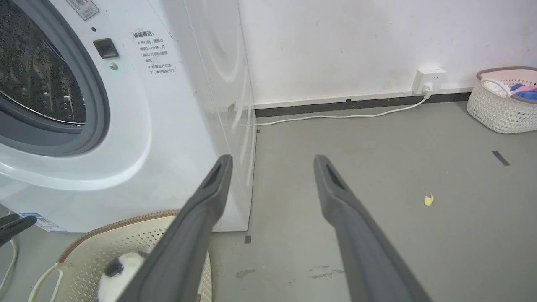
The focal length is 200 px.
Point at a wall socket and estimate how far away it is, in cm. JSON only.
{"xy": [431, 76], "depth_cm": 76.3}
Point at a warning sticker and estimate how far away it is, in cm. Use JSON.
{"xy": [43, 222], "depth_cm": 53.5}
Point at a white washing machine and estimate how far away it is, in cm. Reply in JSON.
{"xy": [127, 99], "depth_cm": 29.1}
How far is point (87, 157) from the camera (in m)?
0.376
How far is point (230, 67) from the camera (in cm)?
46.3
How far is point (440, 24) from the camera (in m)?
0.672
